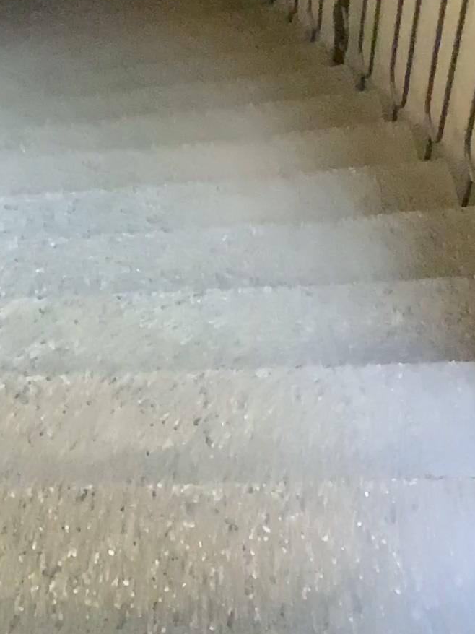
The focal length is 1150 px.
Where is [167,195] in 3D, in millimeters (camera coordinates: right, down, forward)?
(-181, -314, 2959)

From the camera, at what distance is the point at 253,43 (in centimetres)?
448

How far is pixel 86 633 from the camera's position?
1.54 m

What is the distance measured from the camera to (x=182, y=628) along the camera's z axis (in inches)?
60.9

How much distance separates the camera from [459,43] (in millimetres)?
2802

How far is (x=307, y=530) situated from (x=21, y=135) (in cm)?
215

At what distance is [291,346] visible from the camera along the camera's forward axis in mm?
2200

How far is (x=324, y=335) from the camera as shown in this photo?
88.0 inches

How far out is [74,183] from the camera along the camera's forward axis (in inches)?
120

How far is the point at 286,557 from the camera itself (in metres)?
1.63

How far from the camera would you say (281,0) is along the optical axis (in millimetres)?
4790

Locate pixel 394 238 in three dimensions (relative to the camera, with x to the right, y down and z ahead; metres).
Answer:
(0.36, -0.18, 2.66)

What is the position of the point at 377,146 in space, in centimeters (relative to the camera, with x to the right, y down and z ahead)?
(40, -48, 326)
